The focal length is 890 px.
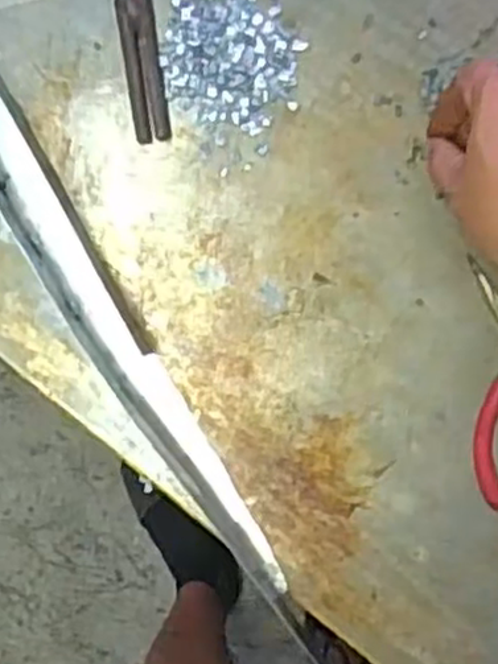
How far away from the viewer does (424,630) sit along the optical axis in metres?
0.551

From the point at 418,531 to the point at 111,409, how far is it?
0.206m

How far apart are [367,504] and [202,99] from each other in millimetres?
266

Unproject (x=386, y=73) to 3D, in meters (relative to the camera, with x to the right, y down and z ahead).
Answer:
(0.081, -0.152, 0.544)

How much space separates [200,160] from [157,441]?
0.175 meters

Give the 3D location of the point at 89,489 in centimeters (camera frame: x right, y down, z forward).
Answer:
(-24.0, 23.6, 131.1)

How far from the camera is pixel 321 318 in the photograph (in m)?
0.547

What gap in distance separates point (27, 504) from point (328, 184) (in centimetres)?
92.7

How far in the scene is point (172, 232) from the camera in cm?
54.6

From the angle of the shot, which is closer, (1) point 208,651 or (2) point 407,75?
(2) point 407,75

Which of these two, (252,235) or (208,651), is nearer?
(252,235)

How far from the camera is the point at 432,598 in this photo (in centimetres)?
54.9

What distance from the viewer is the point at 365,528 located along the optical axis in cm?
55.1

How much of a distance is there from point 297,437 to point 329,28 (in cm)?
24.4

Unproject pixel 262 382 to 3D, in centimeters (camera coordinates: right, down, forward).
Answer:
(0.8, 3.1, 54.9)

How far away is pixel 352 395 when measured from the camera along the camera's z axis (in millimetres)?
547

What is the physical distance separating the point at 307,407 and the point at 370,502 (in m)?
0.072

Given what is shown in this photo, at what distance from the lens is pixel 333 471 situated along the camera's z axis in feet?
1.798

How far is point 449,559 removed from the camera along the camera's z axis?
0.549m

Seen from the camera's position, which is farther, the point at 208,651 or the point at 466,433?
the point at 208,651

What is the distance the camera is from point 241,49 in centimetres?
54.1
